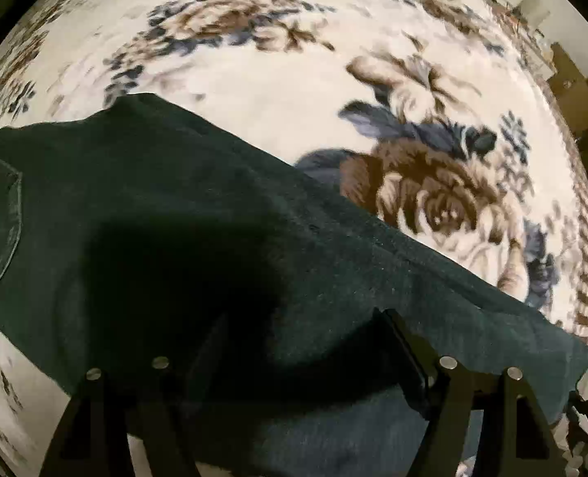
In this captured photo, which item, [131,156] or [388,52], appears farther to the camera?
[388,52]

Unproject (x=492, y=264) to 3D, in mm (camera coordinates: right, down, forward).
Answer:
(168, 21, 163)

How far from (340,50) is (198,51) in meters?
0.130

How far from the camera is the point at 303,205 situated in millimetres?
142

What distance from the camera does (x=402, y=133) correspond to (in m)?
0.173

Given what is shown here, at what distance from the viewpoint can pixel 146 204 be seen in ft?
0.415

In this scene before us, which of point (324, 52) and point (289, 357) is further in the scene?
point (324, 52)

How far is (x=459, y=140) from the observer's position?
7.02 inches

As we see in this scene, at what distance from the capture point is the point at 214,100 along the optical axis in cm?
16.3

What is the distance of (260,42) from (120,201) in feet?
0.589

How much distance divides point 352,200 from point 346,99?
0.086m

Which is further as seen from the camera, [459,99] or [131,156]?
[459,99]

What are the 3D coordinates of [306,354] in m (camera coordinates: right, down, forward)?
(0.006, 0.058, 0.116)

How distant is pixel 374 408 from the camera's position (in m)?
0.113

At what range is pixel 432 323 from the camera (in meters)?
0.129

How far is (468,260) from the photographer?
163mm

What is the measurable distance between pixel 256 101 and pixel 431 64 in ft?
0.674

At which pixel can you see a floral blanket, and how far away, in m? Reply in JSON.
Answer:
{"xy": [259, 90], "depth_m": 0.167}
